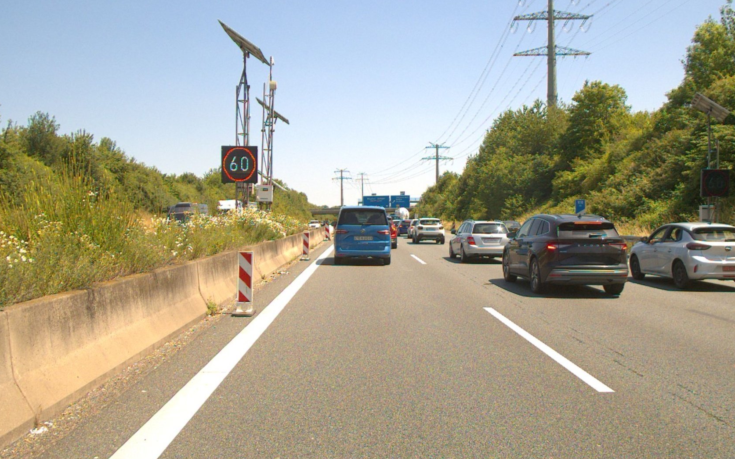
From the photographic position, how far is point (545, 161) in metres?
75.1

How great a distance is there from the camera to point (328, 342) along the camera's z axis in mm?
8736

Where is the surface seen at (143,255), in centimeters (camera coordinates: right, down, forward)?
(-277, 30, 880)

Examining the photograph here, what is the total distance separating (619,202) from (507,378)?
38659 millimetres

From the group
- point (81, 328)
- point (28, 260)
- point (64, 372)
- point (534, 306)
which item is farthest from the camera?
point (534, 306)

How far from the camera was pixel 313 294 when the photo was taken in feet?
45.9

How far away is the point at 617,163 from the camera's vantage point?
5162 centimetres

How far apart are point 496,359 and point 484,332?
1.80 metres

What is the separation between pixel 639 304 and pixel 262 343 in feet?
24.6

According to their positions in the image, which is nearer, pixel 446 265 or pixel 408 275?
pixel 408 275

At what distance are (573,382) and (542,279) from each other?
315 inches

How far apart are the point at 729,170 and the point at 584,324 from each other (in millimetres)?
28183

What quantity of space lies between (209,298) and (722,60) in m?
43.2

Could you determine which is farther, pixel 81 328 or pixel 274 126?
pixel 274 126

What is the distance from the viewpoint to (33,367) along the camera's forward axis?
539cm

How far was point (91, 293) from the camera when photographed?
6702 millimetres

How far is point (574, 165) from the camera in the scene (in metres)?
67.3

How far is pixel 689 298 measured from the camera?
13641mm

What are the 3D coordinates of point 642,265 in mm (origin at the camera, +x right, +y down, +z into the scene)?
(7089, 878, 18244)

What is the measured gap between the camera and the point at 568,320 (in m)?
10.6

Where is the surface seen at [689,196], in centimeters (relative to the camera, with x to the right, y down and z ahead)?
(1648, -161, 3625)

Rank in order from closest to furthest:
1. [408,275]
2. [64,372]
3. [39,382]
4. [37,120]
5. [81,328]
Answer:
1. [39,382]
2. [64,372]
3. [81,328]
4. [408,275]
5. [37,120]

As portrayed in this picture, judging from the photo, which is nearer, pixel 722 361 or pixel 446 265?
pixel 722 361
